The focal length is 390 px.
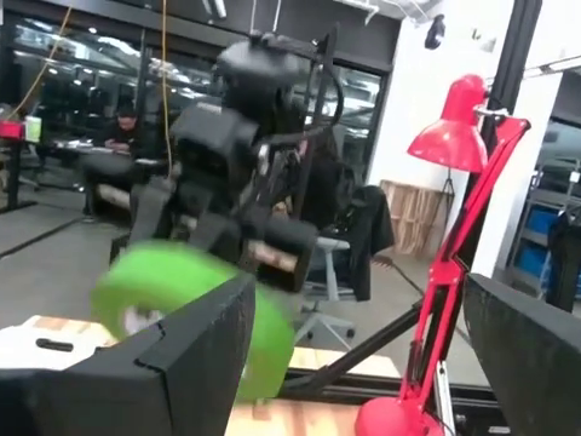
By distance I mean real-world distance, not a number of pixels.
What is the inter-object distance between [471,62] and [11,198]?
17.781 ft

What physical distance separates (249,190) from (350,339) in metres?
2.630

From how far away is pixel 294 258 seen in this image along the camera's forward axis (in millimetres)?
293

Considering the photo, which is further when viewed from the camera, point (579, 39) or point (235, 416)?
point (579, 39)

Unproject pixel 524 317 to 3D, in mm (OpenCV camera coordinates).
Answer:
(47, 20, 74)

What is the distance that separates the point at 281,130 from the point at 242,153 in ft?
0.247

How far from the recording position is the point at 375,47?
492.3cm

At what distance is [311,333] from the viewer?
8.922ft

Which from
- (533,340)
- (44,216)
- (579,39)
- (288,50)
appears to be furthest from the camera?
(44,216)

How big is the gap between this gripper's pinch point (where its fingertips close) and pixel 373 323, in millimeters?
3117

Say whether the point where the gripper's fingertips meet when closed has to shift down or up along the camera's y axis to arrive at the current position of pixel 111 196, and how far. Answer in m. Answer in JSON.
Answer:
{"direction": "up", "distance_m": 0.037}

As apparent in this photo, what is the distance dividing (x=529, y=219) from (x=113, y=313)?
5.585m

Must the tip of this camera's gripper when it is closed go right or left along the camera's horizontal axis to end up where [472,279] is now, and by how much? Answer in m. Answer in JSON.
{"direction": "right", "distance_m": 0.028}

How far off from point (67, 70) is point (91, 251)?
2413 millimetres

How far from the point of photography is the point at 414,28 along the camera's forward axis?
4.782 meters

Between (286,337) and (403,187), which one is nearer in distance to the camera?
(286,337)

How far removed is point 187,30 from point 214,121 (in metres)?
5.054

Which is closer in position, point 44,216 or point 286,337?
point 286,337

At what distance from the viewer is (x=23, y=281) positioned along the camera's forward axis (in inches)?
110.78

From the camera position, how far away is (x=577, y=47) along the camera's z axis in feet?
9.477

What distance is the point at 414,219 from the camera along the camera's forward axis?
17.432 ft

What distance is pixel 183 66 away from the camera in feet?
15.659

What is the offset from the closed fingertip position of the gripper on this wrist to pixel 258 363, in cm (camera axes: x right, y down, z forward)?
(-3.7, 5.7, 10.1)

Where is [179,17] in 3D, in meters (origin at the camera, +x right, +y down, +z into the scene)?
(-1.280, -2.337, 4.697)

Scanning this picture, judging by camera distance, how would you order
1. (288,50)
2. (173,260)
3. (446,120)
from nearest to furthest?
1. (173,260)
2. (288,50)
3. (446,120)

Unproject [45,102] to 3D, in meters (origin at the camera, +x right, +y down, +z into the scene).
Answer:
(-2.787, -1.321, 4.723)

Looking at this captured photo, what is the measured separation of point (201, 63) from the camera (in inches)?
188.18
